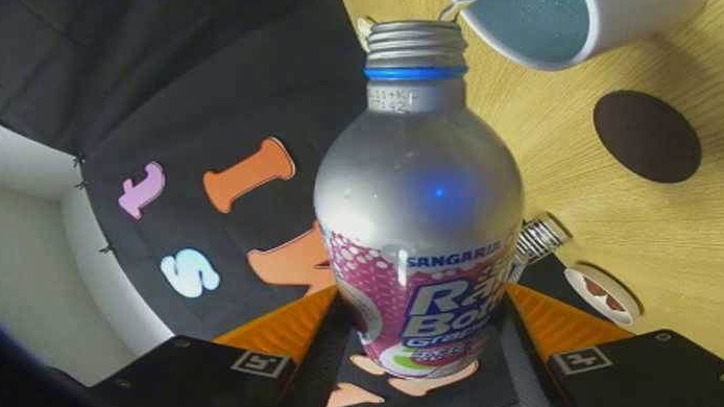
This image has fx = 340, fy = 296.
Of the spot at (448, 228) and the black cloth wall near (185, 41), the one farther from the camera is the black cloth wall near (185, 41).
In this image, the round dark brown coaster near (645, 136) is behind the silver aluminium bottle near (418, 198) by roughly 7.2 centimetres.
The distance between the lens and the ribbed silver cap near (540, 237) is 43.1 centimetres.
